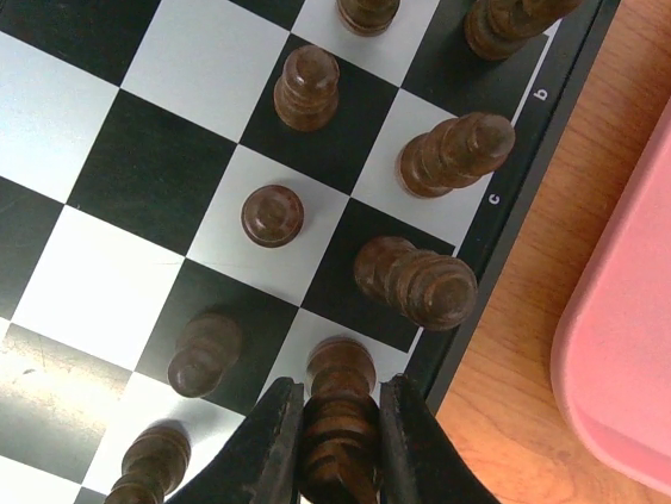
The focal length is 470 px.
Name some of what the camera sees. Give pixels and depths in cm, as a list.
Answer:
- flat pink plastic tray (659, 348): 15.0 cm
- chessboard (136, 169): 11.5 cm

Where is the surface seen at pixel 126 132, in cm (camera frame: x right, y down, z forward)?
(-5.2, -2.9, 11.4)

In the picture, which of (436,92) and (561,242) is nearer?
(436,92)

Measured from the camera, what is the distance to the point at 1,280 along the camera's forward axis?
0.114 m

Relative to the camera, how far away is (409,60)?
0.398ft

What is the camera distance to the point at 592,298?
0.133 metres

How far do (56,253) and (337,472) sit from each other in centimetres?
8.6

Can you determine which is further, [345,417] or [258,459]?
[345,417]

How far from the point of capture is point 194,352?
0.310 feet

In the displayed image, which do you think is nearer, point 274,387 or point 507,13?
point 274,387

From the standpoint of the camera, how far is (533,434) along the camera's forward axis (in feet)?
0.490

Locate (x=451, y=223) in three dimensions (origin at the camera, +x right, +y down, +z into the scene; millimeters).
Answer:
(31, -8, 125)

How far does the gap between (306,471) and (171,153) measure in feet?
0.263

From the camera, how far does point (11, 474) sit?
0.383 ft

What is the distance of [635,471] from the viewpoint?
0.447ft

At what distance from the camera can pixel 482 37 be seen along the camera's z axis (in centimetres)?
11.6

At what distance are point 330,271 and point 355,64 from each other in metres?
0.054
